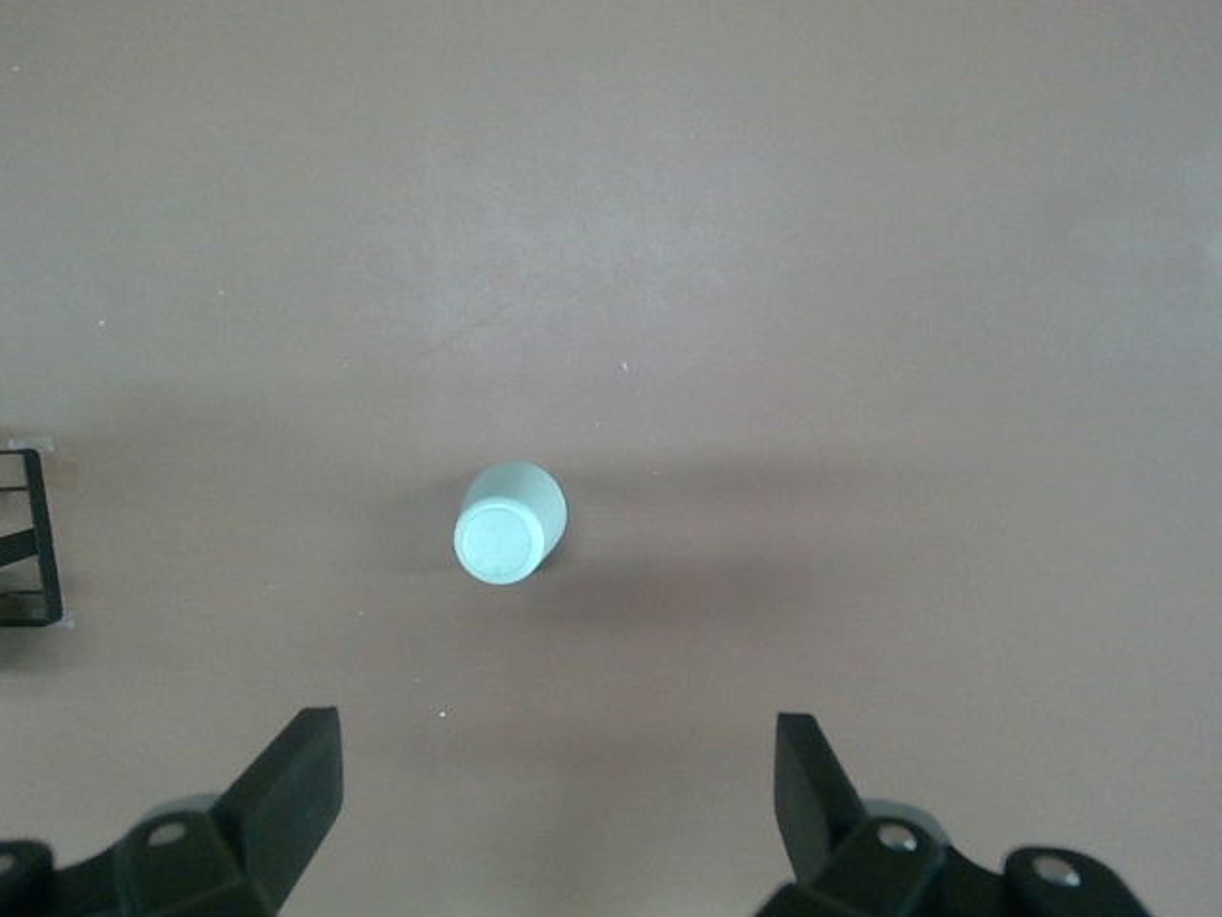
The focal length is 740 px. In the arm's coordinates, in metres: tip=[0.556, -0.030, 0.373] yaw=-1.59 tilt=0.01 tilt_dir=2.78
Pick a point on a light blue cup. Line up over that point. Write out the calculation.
Light blue cup: pixel (516, 514)
Going straight down, the gripper lands at: (597, 478)
Gap right in the image ≈ -0.049 m
Gap up in the image ≈ -0.009 m
Image right, in the arm's axes = (cos(yaw), sin(yaw)) = (cos(-1.59), sin(-1.59)) = (-0.019, -1.000)
Image up, in the arm's axes = (-sin(yaw), cos(yaw)) = (1.000, -0.019)
Move = gap right * image right + gap up * image up = -0.049 * (-0.019, -1.000) + (-0.009) * (1.000, -0.019) = (-0.008, 0.049) m
Target = tip + move = (0.556, -0.030) + (-0.008, 0.049) = (0.548, 0.019) m
Distance to move = sqrt((-0.008)^2 + 0.049^2) = 0.050 m
Lined up to begin with (within 0.02 m)? 0.050 >= 0.02, so no
